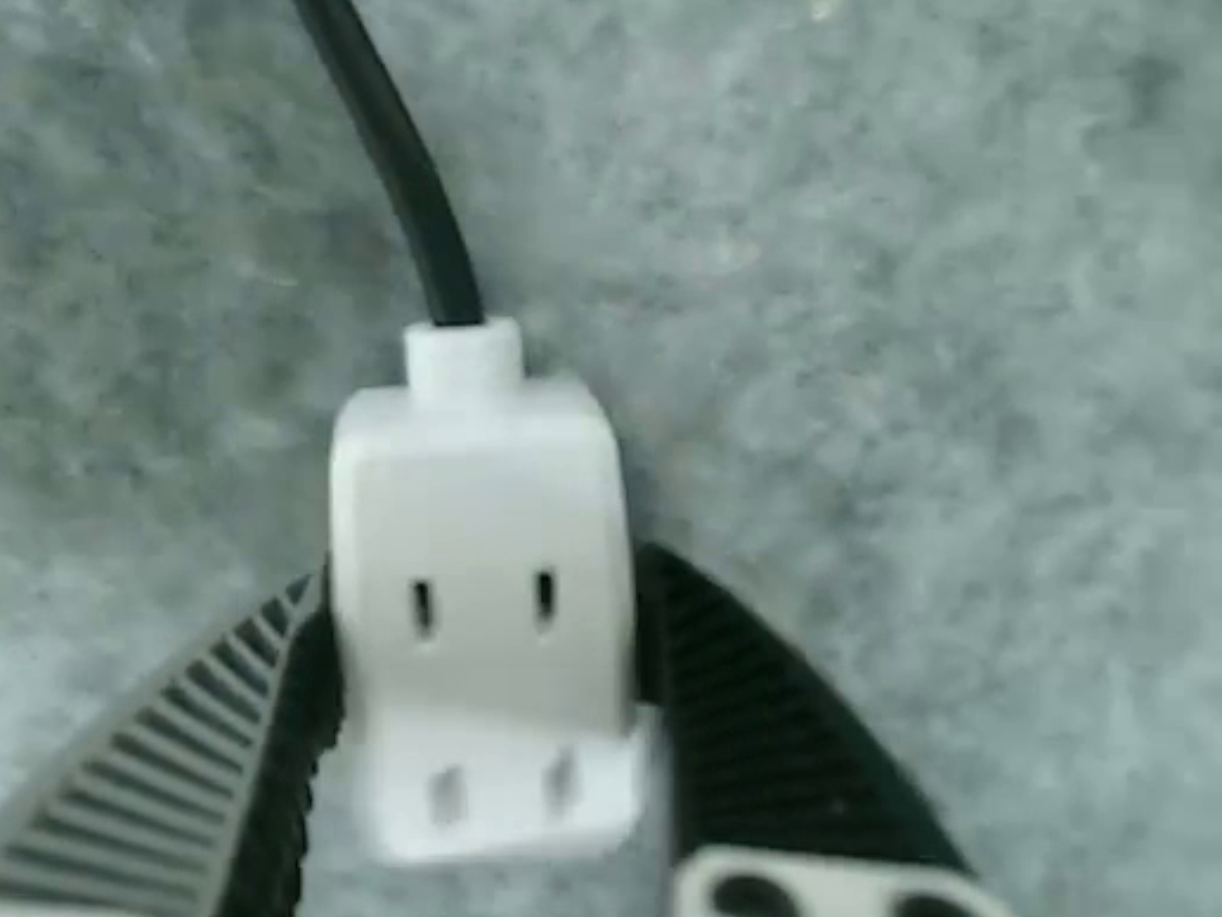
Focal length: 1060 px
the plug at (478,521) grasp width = 3 centimetres
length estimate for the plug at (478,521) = 6 centimetres
